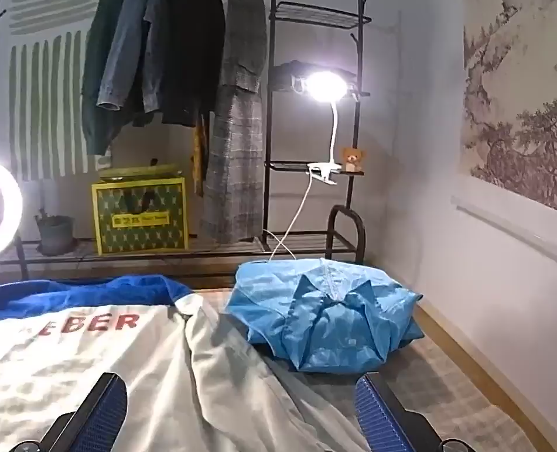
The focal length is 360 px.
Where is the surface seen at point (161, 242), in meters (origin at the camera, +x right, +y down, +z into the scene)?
(-0.407, 0.051, 1.216)

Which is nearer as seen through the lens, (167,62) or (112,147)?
(167,62)

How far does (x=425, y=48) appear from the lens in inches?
53.98

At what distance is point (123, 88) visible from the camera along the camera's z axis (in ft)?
2.915

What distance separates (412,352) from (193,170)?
0.896 meters

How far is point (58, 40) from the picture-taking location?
3.208ft

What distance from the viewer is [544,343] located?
2.670 ft

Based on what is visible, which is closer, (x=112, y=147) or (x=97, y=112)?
(x=97, y=112)

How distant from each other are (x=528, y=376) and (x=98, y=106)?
1514 mm

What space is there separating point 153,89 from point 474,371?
1375 mm

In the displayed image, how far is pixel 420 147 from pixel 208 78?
976mm

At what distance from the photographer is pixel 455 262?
1.283m

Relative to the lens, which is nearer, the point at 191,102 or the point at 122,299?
the point at 122,299

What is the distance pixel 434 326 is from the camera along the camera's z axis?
1.325 m

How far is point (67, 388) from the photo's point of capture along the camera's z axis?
1.422ft

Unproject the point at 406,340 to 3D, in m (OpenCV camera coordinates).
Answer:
(0.228, 0.192, 0.583)

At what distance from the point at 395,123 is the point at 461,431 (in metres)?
1.553

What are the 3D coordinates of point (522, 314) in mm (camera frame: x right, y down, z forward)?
(775, 238, 920)

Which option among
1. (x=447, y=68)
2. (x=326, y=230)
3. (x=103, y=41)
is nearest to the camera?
(x=103, y=41)

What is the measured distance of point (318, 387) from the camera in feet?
1.687

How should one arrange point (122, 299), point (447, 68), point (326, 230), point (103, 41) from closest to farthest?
point (122, 299) → point (103, 41) → point (447, 68) → point (326, 230)

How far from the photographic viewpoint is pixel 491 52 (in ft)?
3.200

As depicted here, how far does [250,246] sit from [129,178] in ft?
1.748
